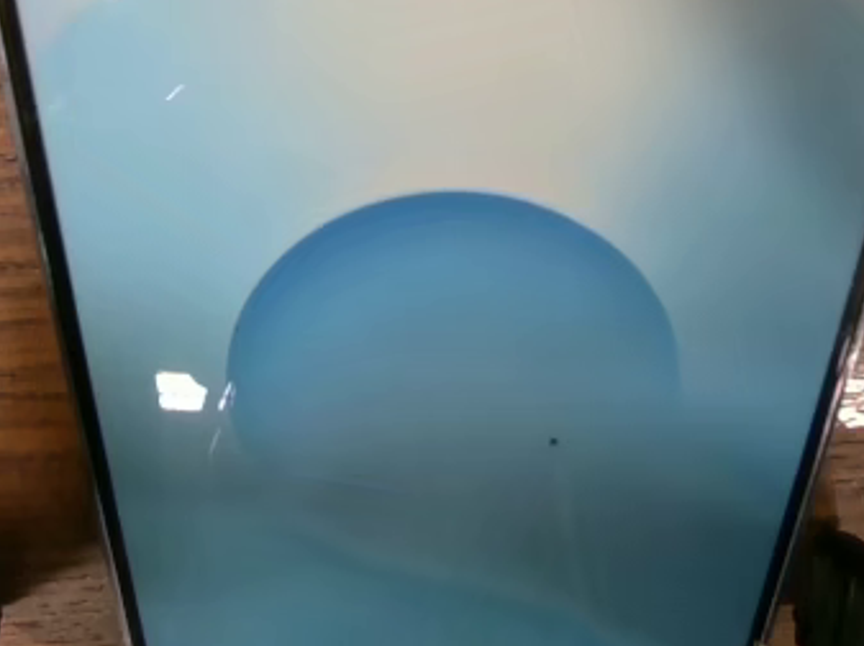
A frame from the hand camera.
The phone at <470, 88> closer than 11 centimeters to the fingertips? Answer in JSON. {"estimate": true}
